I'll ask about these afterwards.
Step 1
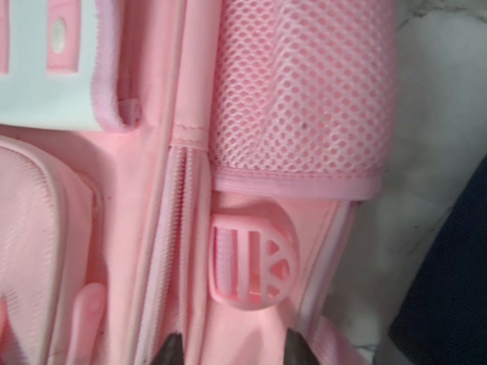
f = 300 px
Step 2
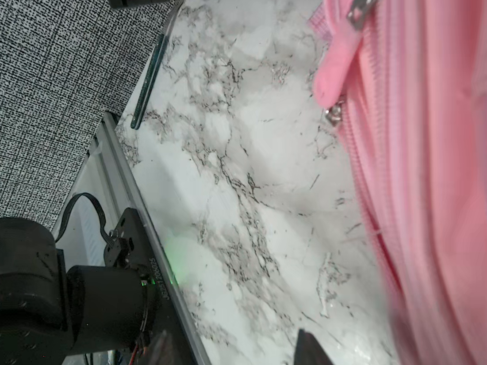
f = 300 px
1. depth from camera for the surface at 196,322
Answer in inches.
roughly 9.0 inches
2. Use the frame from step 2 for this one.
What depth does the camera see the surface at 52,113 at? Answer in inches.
roughly 18.1 inches
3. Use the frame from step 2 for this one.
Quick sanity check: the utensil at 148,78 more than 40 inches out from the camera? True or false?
false
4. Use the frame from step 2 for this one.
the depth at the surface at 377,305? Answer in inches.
roughly 5.7 inches
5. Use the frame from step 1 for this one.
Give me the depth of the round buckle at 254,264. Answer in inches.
roughly 4.2 inches
